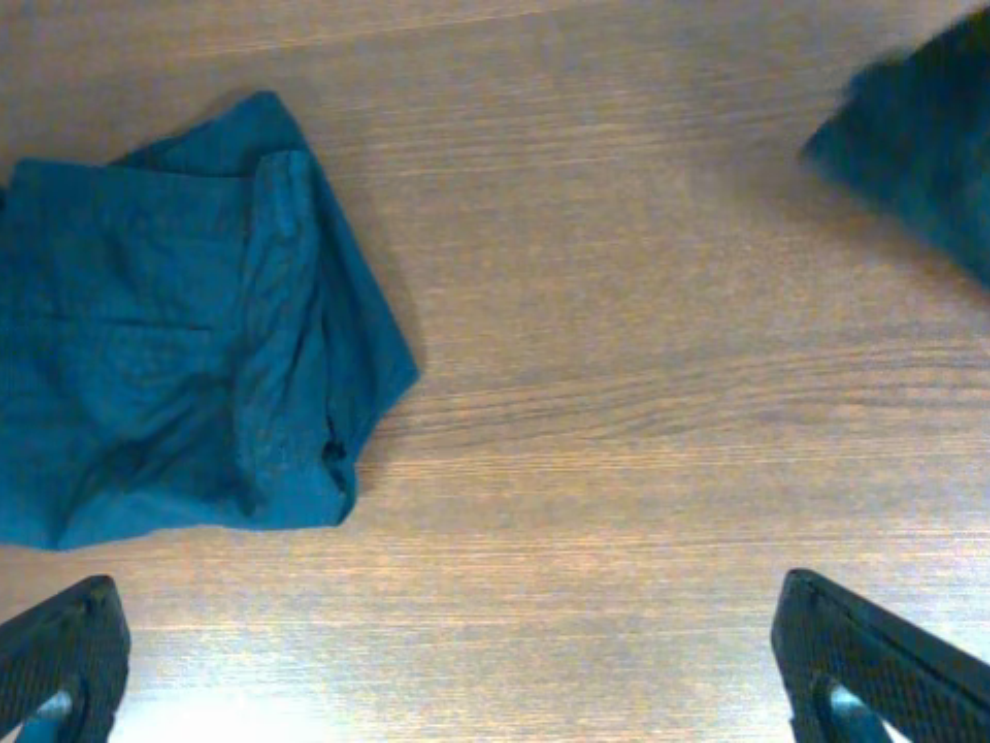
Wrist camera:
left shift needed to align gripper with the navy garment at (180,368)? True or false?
True.
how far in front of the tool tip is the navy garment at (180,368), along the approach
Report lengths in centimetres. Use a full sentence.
The remaining forward travel before the fingers are even with the navy garment at (180,368) is 29.4 cm.
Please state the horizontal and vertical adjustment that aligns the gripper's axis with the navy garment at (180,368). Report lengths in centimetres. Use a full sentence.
Aligning the claw with the navy garment at (180,368) in the gripper's frame takes 16.7 cm to the left and 10.4 cm down.
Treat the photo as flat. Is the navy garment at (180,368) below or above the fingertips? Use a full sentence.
In the photo, the navy garment at (180,368) is above the fingertips.
